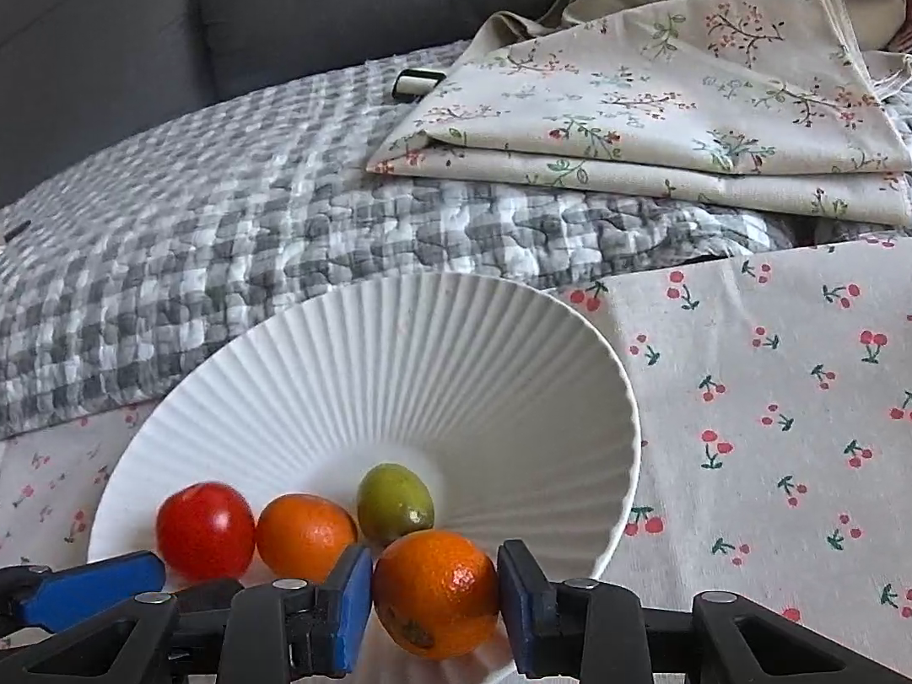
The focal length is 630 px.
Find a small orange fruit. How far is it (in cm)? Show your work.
Pixel: (306, 535)
Endpoints: (270, 570), (332, 502)
Size in the image = sqrt((332 - 270)^2 + (570 - 502)^2) = 92 px
Actual size: about 3.3 cm
Distance = focal length * actual size / size in the image = 630 * 3.3 / 92 = 22.6 cm
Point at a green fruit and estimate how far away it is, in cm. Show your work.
Pixel: (395, 501)
Endpoints: (356, 516), (427, 487)
Size in the image = sqrt((427 - 356)^2 + (516 - 487)^2) = 77 px
Actual size: about 2.8 cm
Distance = focal length * actual size / size in the image = 630 * 2.8 / 77 = 22.9 cm
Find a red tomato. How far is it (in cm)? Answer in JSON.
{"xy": [206, 529], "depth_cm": 20.1}
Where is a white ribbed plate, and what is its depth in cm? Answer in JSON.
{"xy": [434, 346], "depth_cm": 27.6}
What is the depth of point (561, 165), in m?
0.31
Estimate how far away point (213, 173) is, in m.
0.44
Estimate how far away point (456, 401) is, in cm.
26.0
